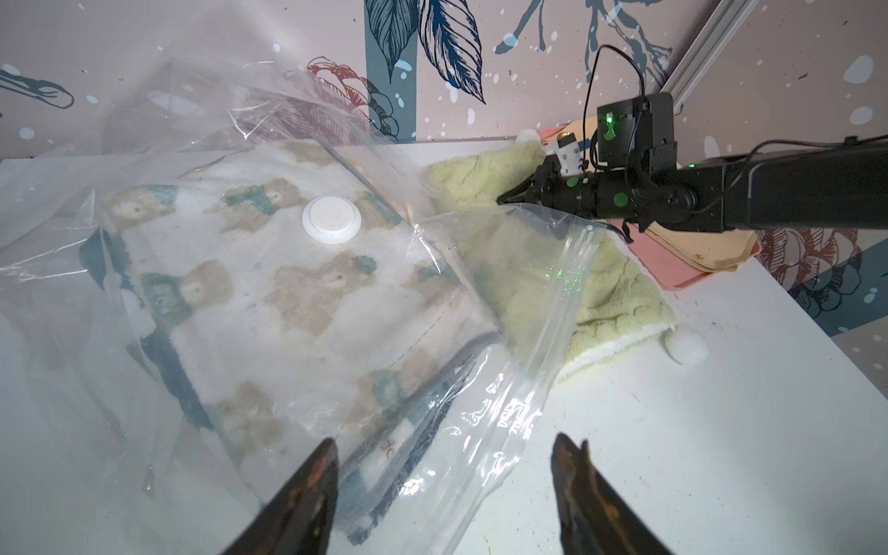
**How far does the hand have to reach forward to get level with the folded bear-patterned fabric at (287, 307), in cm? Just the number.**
14.8

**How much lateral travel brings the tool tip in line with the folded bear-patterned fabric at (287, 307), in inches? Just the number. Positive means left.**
4.8

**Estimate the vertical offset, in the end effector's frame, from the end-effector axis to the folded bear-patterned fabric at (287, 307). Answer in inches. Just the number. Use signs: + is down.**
1.9

